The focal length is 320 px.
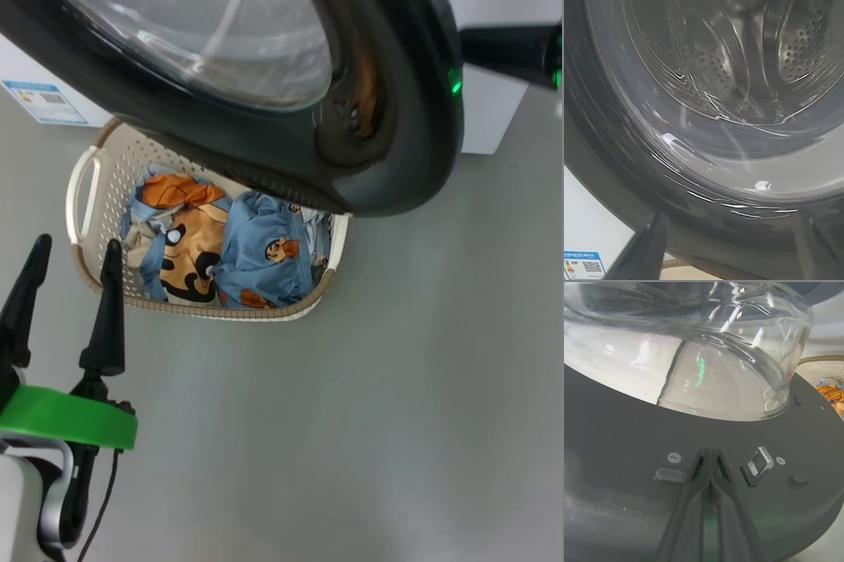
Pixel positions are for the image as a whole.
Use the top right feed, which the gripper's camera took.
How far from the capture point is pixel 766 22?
376 mm

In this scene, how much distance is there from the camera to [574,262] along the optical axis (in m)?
0.518

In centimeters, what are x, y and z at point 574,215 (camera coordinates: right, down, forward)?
(-17.9, 10.6, 45.9)

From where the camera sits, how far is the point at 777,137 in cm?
40.5

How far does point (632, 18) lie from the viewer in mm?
352

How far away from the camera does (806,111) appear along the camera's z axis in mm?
397

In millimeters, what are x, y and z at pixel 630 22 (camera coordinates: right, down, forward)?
(-76, -121, 353)

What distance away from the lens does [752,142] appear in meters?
0.403

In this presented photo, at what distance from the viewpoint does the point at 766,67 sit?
1.296ft

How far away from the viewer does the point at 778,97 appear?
404 mm
